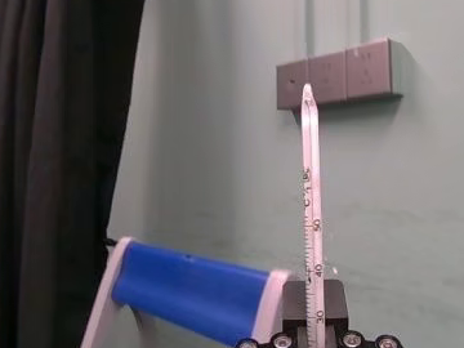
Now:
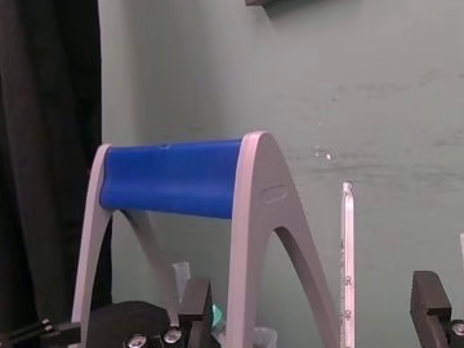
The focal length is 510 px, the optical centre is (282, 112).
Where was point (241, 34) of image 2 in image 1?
[267, 132]
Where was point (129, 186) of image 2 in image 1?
[146, 287]
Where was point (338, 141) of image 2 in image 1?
[347, 257]
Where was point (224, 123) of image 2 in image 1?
[236, 214]
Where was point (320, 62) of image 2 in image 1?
[340, 177]
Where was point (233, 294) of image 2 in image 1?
out of view
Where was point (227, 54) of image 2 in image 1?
[250, 149]
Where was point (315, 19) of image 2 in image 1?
[341, 135]
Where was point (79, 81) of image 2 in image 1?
[101, 147]
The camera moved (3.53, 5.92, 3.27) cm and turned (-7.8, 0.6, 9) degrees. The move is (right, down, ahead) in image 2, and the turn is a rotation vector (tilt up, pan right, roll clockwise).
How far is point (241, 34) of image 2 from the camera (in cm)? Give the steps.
Match in image 1: (267, 132)
Lens distortion: small
Without the rotation = (267, 132) rotated by (7.8, -0.6, -9) degrees = (259, 65)
Shift in y = 65 - 34 = 31 px
Pixels from centre = 65 - 112 = -47 px
Depth = (focal length · move down - pixels from centre · move ahead) / shift = (510 · 5.92 - (-47) · 3.27) / 31 = (3019.2 - (-153.69)) / 31 = 3172.89 / 31 = 102.4 cm
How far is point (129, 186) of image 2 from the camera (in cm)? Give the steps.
Match in image 1: (146, 287)
Lens distortion: small
Without the rotation = (146, 287) rotated by (7.8, -0.6, -9) degrees = (168, 232)
Shift in y = 232 - 186 = 46 px
Pixels from centre = 232 - 112 = 120 px
Depth = (focal length · move down - pixels from centre · move ahead) / shift = (510 · 5.92 - 120 · 3.27) / 46 = (3019.2 - 392.4) / 46 = 2626.8 / 46 = 57.1 cm
